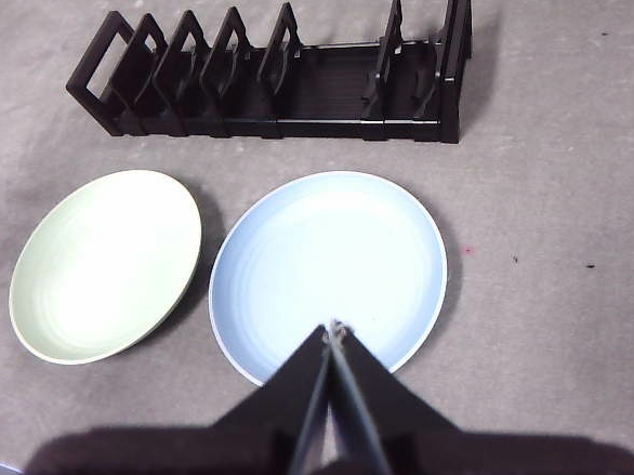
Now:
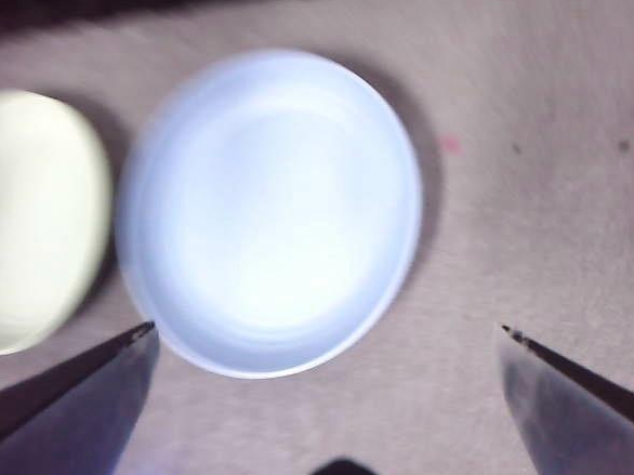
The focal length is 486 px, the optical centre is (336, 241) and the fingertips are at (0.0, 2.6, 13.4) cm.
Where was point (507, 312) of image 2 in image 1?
[505, 374]
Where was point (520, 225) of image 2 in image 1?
[518, 311]
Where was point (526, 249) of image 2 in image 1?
[518, 329]
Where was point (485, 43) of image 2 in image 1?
[497, 190]
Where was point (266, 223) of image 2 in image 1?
[324, 285]
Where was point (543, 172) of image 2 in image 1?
[535, 277]
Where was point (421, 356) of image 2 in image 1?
[435, 403]
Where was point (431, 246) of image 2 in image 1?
[450, 319]
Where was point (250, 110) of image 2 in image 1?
[323, 208]
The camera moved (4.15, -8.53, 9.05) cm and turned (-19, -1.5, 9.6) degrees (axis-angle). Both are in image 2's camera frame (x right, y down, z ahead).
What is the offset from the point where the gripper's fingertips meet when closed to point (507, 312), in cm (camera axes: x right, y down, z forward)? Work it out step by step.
Match in image 1: (505, 374)
Lens distortion: small
With the camera's turn undone = (505, 374) rotated by (19, 1.5, -9.6) degrees = (521, 180)
Shift in y = 180 - 312 = -132 px
Pixels from centre = 180 - 241 = -61 px
Depth = (focal length * move down - pixels from centre * move ahead) / shift = (486 * (-8.53) - (-61) * 9.05) / (-132) = (-4145.58 - (-552.05)) / (-132) = -3593.53 / (-132) = 27.2 cm
Right of the camera = (x - centre x) * depth / focal length = (507 - 336) * 27.2 / 486 = 9.6 cm
Down from the camera = (y - centre y) * depth / focal length = (312 - 241) * 27.2 / 486 = 4.0 cm
From the fingertips = (right, down, depth) - fingertips = (9.6, 4.0, 27.2) - (0.0, 2.6, 13.4) = (9.6, 1.4, 13.8) cm
Would the fingertips close on that exact spot? no
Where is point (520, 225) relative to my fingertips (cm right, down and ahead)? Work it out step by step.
Match in image 1: (518, 311)
Lens distortion: small
With the camera's turn undone = (518, 311) rotated by (19, 1.5, -9.6) degrees = (532, 115)
Shift in y = 115 - 225 = -110 px
Pixels from centre = 115 - 241 = -126 px
Depth = (focal length * move down - pixels from centre * move ahead) / shift = (486 * (-8.53) - (-126) * 9.05) / (-110) = (-4145.58 - (-1140.3)) / (-110) = -3005.28 / (-110) = 27.3 cm
Right of the camera = (x - centre x) * depth / focal length = (520 - 336) * 27.3 / 486 = 10.3 cm
Down from the camera = (y - centre y) * depth / focal length = (225 - 241) * 27.3 / 486 = -0.9 cm
From the fingertips = (right, down, depth) - fingertips = (10.3, -0.9, 27.3) - (0.0, 2.6, 13.4) = (10.3, -3.5, 13.9) cm
Would the fingertips close on that exact spot? no
